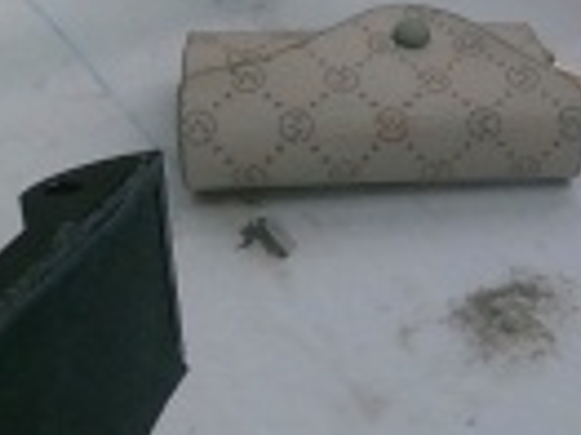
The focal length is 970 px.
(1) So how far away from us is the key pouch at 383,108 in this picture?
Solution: 251 mm.
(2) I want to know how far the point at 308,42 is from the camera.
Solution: 266 mm.
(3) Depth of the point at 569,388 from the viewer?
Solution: 213 mm.
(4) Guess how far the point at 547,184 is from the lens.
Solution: 266 mm.
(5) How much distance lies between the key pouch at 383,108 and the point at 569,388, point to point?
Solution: 86 mm.
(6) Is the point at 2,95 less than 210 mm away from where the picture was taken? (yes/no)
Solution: No.
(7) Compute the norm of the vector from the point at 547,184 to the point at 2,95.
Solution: 165 mm.
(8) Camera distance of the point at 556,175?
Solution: 259 mm.
